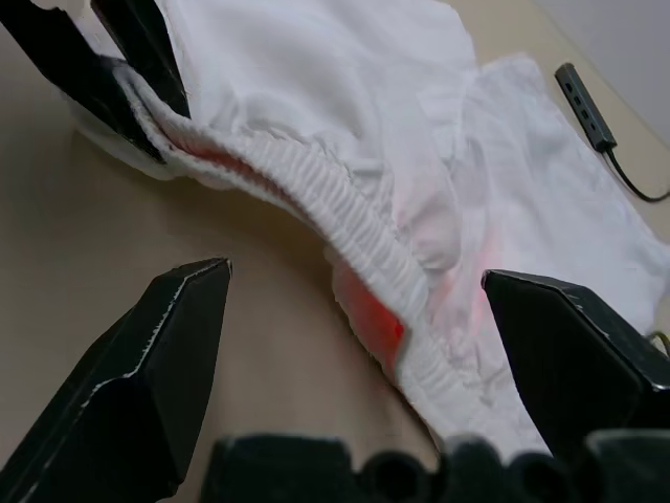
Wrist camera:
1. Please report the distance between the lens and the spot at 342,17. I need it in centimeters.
27.3 centimeters
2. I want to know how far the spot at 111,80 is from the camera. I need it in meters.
0.124 meters
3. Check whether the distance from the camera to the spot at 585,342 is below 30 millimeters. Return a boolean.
false
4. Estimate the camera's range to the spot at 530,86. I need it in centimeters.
33.7 centimeters
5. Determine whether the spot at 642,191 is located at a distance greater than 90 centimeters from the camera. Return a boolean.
false
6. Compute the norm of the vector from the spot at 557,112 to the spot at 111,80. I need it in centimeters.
34.9 centimeters
